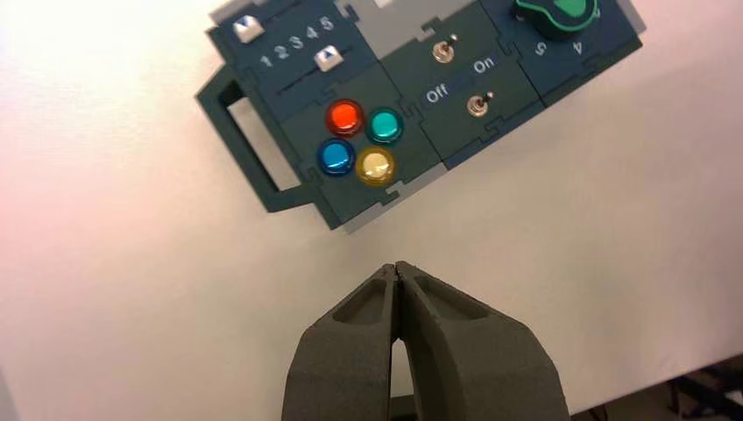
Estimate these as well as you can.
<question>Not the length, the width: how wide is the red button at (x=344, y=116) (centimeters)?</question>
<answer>3.0 centimeters.</answer>
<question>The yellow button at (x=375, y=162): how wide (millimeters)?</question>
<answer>31 millimeters.</answer>
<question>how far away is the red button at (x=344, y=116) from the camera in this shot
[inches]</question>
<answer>12.0 inches.</answer>
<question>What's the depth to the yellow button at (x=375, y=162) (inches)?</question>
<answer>12.0 inches.</answer>
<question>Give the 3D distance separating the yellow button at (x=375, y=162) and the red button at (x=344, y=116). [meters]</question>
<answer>0.045 meters.</answer>
